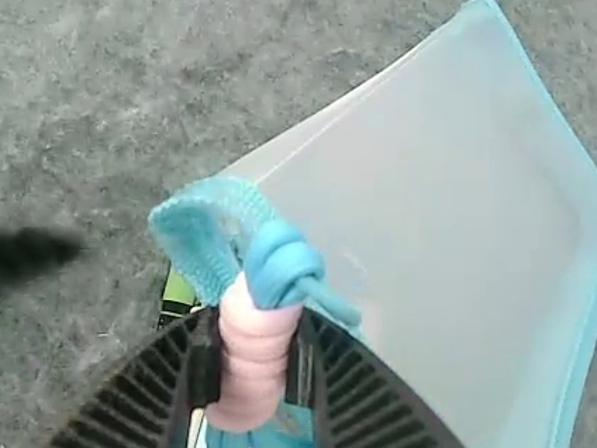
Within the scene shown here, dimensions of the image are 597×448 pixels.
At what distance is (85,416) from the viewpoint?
97mm

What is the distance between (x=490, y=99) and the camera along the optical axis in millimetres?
335

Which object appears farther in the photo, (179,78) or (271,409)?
(179,78)

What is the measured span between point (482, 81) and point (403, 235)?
0.349ft

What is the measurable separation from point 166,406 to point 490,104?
27.8cm

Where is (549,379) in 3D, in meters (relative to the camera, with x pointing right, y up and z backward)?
(0.114, -0.070, -0.288)

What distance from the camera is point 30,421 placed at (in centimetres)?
24.0

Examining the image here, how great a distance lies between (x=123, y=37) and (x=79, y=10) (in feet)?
0.078

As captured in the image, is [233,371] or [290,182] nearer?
[233,371]

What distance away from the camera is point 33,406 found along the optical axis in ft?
0.793

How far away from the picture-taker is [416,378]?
27.2cm

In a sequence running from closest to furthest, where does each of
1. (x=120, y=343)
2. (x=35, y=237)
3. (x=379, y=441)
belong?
(x=379, y=441), (x=35, y=237), (x=120, y=343)

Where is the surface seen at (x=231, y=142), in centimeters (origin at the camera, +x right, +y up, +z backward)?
(-3.1, 3.8, -29.4)

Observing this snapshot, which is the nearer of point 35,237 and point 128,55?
point 35,237

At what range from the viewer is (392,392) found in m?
0.104

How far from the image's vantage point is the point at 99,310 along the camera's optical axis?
25.6 centimetres

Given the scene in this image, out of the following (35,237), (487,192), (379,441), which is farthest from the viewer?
(487,192)

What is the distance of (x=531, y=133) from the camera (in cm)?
33.6

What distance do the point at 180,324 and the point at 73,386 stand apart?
14.3 centimetres

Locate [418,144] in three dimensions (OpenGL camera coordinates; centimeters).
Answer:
(5.9, 3.9, -31.3)

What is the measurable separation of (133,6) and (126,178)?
0.088 metres

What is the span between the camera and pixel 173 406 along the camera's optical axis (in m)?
0.103

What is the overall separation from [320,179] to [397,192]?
0.037m
